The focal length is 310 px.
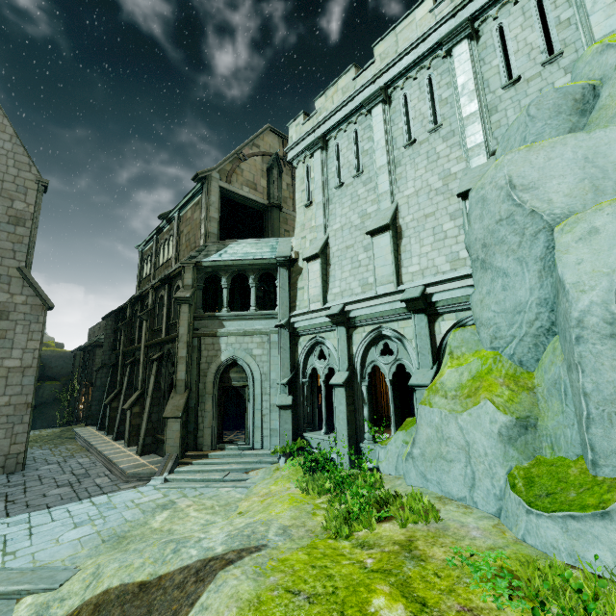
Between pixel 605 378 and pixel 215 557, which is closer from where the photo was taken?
pixel 605 378

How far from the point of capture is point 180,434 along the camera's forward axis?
504 inches

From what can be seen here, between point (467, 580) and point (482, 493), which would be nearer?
point (467, 580)

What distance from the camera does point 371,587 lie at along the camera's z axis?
13.8ft

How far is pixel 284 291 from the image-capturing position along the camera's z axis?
14.2 metres

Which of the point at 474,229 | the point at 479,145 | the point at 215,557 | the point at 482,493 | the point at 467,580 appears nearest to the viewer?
the point at 467,580

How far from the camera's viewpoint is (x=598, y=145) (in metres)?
5.97

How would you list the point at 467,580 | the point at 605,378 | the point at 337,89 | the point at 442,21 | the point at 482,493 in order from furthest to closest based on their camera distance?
the point at 337,89
the point at 442,21
the point at 482,493
the point at 605,378
the point at 467,580

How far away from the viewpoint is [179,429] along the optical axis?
12859 mm

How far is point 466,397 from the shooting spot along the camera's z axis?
680 centimetres

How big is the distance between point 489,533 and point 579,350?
136 inches

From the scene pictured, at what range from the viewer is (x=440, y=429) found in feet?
23.2

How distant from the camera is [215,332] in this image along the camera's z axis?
14398mm

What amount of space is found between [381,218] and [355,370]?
18.3 feet

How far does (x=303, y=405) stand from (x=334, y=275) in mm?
5791

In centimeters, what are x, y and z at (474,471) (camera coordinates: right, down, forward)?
(342, 336, 634)

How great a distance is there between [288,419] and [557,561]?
9.50 meters

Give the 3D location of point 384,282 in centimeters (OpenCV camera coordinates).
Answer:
(261, -87, 1052)

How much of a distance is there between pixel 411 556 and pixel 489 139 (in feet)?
34.6

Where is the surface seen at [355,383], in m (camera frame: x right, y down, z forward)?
(1.76, 2.79, 11.39)

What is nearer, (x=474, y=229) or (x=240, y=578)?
(x=240, y=578)

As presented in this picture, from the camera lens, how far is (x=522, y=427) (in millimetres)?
5898

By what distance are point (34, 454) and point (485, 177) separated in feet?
78.5
